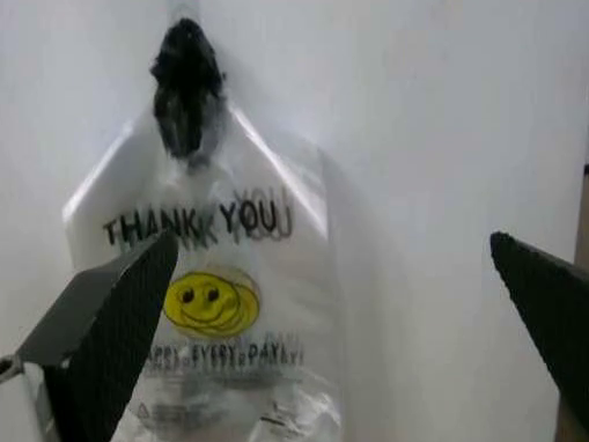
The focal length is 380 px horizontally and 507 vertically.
the surface at 288,287 ↔ the bag near 214,328 distance - 114 mm
viewer distance to the bag near 214,328 - 499 mm
the surface at 148,135 z-depth - 463 mm
